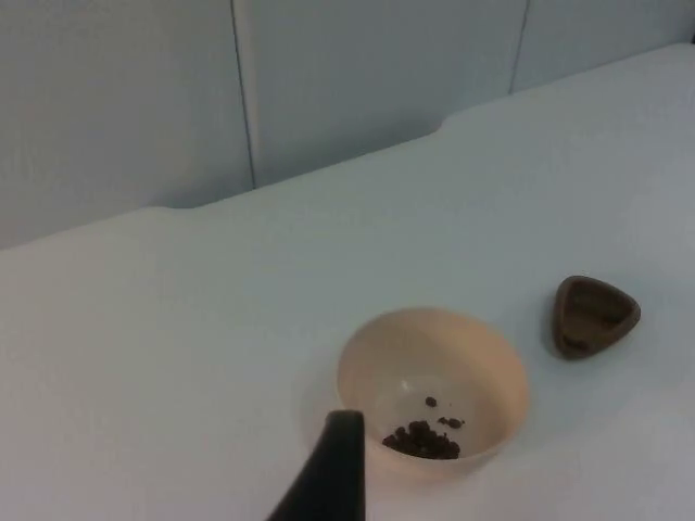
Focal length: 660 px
the spot at pixel (154, 322) camera range: 63.0 cm.
the spot at pixel (366, 366) camera range: 54.5 cm.
the spot at pixel (615, 386) camera range: 58.0 cm.
the spot at pixel (153, 219) camera range: 74.3 cm.
the spot at pixel (636, 377) camera range: 58.8 cm.
